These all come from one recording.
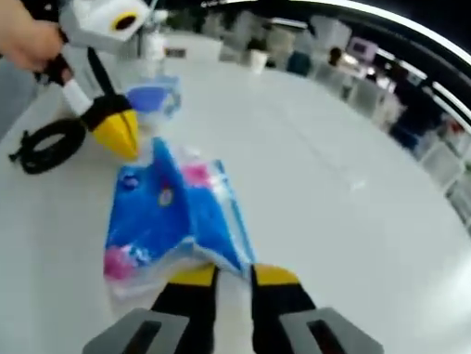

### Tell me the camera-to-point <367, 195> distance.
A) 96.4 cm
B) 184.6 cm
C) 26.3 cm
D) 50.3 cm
C) 26.3 cm

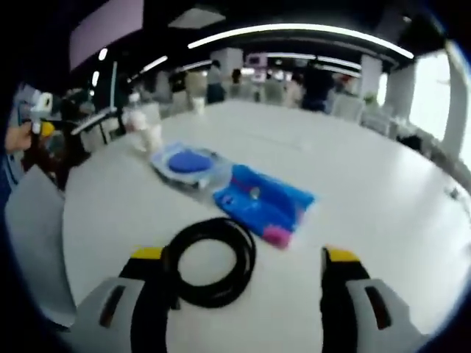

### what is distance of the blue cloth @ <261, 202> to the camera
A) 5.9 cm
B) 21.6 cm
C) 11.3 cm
B) 21.6 cm

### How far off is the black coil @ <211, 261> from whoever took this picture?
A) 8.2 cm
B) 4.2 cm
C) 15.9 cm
C) 15.9 cm

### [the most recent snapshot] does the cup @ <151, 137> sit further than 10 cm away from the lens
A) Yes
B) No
A) Yes

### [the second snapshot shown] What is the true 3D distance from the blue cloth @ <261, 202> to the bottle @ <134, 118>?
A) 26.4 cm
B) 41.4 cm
B) 41.4 cm

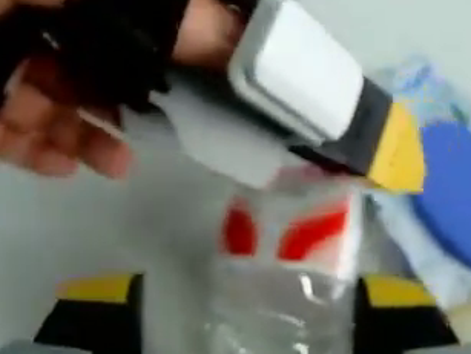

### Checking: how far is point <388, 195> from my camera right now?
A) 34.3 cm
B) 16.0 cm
B) 16.0 cm

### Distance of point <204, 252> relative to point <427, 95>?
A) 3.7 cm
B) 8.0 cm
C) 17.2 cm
C) 17.2 cm

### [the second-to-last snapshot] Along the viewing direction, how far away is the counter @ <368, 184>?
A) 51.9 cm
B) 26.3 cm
B) 26.3 cm

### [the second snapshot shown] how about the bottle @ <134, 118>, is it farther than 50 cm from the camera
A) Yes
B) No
B) No

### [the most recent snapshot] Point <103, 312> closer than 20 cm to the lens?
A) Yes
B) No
A) Yes

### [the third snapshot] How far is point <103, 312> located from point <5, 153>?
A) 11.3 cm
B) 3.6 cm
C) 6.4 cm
C) 6.4 cm

